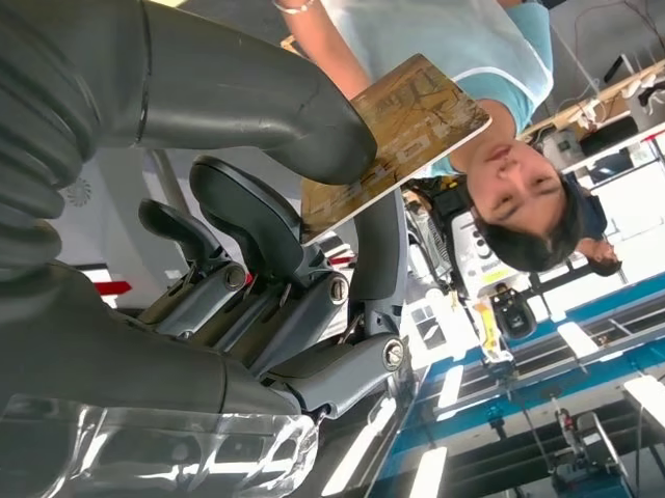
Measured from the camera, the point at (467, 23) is 74.3 centimetres away.
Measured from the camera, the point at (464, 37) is 74.3 centimetres away.
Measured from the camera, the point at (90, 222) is 141.0 centimetres away.
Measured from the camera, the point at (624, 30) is 217.6 centimetres away.
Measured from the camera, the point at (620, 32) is 218.6 centimetres away.
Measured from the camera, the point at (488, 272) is 182.3 centimetres away.
